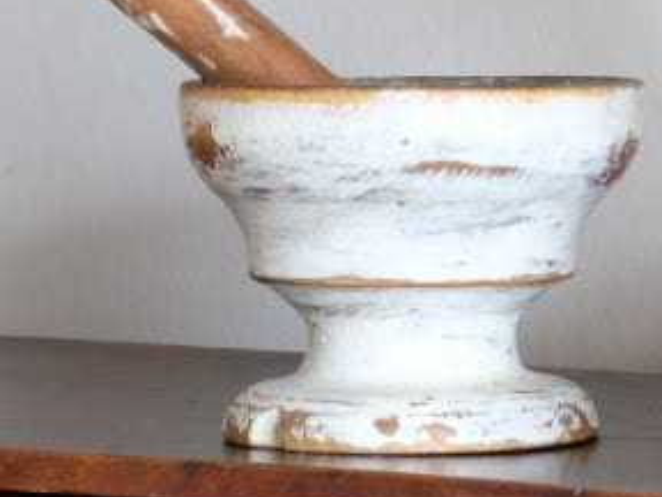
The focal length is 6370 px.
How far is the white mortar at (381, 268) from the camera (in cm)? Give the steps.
Opposite edges: (181, 130), (641, 130)
Real span ≈ 16.2 cm
Span in the image = 641 - 181 = 460 px
Distance = focal length × real span / span in the image = 6370 × 16.2 / 460 = 224.3 cm
